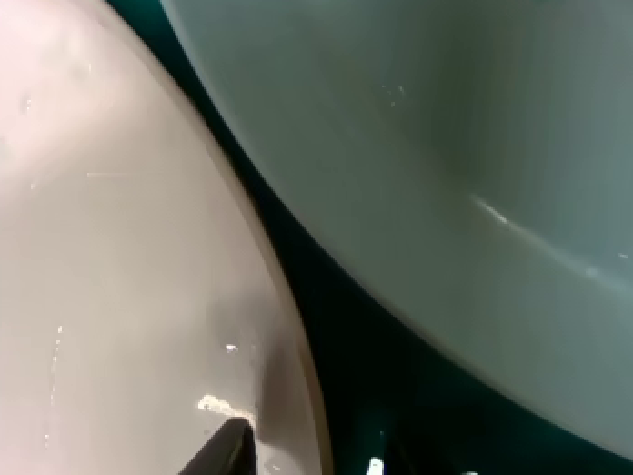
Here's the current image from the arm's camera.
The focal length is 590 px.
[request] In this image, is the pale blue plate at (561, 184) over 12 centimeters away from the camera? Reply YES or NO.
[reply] NO
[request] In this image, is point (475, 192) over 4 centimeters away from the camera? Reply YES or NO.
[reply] YES
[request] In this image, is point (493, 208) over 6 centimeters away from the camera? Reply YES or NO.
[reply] YES
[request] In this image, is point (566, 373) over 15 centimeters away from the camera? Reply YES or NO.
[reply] NO
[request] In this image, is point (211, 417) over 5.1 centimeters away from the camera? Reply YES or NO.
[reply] YES
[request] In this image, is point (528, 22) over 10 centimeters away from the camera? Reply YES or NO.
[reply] NO
